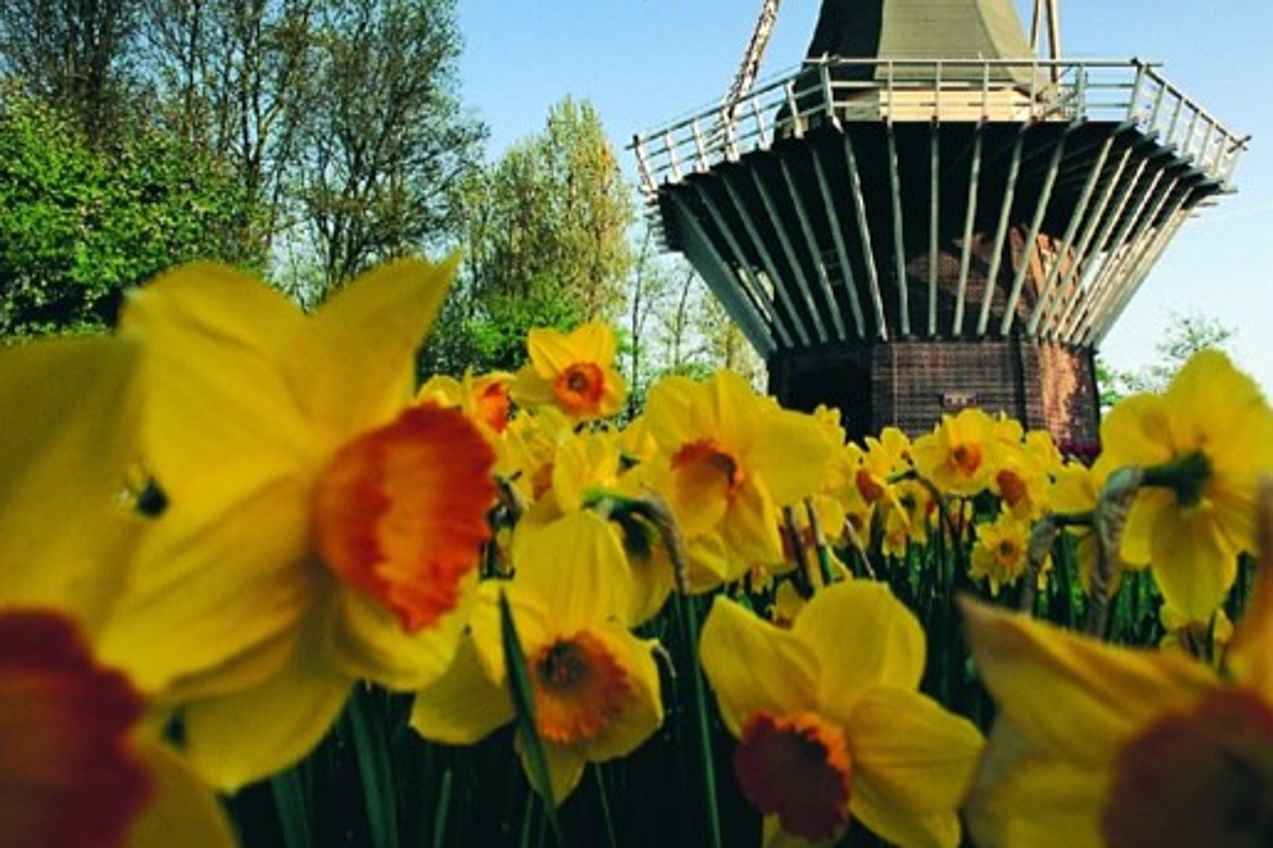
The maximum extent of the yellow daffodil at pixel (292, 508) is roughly 0.090 m.
